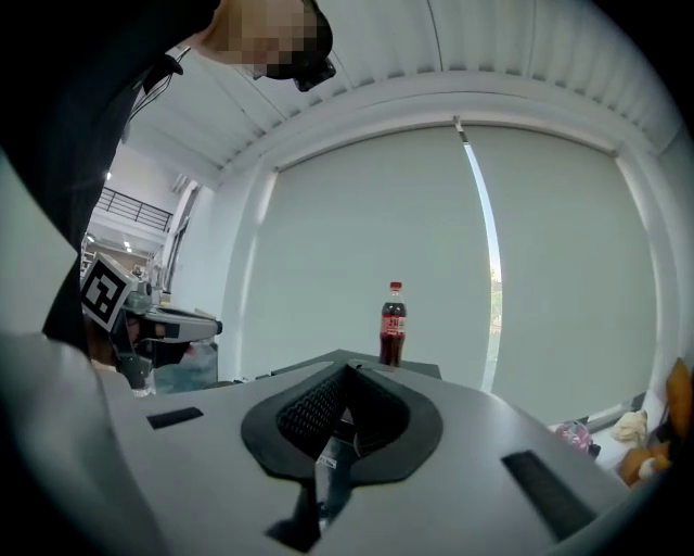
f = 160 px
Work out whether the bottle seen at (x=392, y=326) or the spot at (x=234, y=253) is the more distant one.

Looks like the spot at (x=234, y=253).

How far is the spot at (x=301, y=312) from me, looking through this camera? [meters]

Roughly 0.995 meters.

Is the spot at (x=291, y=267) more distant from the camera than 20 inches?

Yes.

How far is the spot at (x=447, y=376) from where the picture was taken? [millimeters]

The depth is 620 millimeters.

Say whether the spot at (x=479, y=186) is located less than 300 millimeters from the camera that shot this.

No.

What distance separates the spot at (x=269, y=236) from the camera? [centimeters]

127.0 centimeters from the camera.

